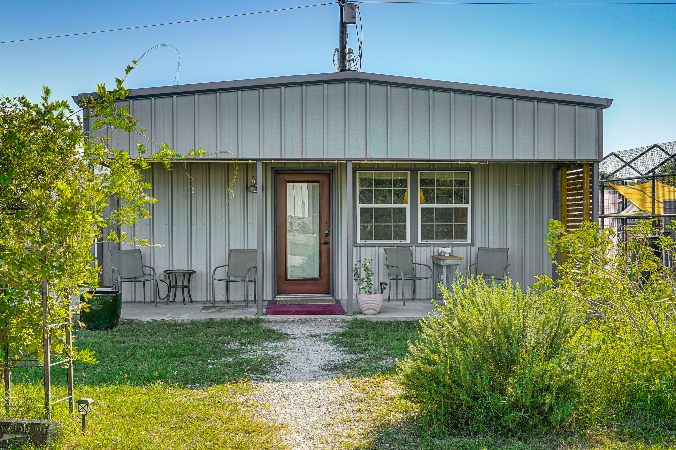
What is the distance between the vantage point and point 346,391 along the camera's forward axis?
387cm

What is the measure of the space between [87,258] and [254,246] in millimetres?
5068

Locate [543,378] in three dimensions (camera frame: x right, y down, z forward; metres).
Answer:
(1.12, 0.84, 2.96)

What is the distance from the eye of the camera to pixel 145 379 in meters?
4.05

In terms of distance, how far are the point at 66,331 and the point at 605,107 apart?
6.58 meters

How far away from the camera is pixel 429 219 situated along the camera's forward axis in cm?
804

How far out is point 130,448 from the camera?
2781mm

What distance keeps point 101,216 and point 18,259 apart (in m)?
0.46

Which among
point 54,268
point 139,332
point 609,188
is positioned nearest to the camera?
point 54,268

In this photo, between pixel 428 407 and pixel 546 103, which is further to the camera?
pixel 546 103

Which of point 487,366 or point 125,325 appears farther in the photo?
point 125,325

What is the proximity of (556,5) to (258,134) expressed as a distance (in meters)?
7.96

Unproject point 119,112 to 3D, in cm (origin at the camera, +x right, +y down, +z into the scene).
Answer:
(-117, -60, 290)

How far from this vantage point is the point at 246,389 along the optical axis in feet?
12.7

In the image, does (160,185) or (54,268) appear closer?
(54,268)

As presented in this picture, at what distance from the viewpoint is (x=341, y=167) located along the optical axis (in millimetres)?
7864

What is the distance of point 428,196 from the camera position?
8.03 metres

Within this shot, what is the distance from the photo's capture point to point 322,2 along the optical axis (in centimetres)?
1145

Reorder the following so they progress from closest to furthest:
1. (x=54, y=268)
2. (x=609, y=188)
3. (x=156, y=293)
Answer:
(x=54, y=268)
(x=156, y=293)
(x=609, y=188)

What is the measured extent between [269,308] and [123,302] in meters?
2.27

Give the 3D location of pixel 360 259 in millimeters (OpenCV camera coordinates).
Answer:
(324, 504, 7821)

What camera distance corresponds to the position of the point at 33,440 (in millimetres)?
2793

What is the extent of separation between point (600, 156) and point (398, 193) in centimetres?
272
